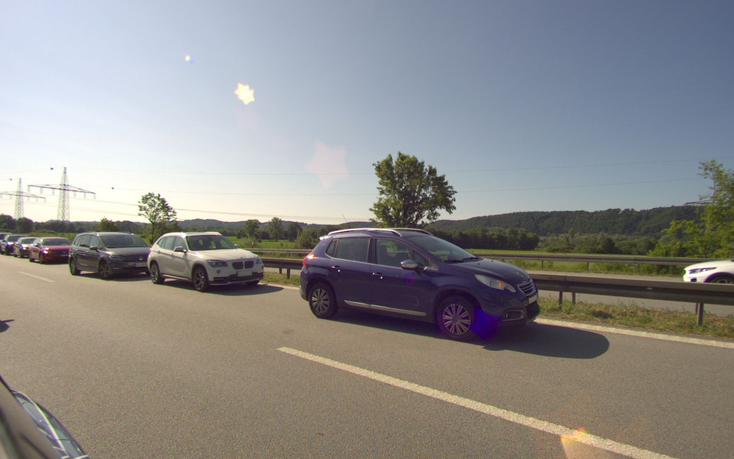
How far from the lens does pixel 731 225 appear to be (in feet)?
61.6

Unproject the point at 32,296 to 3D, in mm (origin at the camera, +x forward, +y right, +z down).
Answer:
(9930, -8592, 1664)

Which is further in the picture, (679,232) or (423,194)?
(423,194)

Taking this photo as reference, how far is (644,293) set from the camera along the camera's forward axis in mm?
6268

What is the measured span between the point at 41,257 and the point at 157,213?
44.0 meters

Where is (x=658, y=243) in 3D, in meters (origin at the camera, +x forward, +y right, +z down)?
(19.65, 14.40, 0.69)

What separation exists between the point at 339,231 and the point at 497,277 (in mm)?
2917

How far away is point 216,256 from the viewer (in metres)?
10.2

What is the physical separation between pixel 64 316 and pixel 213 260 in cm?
336

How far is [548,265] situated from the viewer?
74.7ft

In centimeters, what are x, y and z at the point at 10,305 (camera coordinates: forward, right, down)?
(842, -776, 161)

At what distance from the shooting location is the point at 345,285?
6.47 metres

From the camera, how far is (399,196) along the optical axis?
34667 mm

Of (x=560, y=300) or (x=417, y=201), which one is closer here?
(x=560, y=300)

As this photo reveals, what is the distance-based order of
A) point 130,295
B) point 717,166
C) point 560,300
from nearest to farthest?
point 560,300
point 130,295
point 717,166

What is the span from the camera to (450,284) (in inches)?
213

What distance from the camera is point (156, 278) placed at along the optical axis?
1193 cm

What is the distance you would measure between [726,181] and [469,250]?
19520mm

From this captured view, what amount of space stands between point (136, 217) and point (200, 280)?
2362 inches

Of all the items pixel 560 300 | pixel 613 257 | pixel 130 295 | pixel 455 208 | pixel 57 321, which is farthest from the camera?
pixel 455 208

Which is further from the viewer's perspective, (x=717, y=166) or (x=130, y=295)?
(x=717, y=166)

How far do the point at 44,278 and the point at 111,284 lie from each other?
4.57 metres

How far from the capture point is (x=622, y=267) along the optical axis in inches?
801
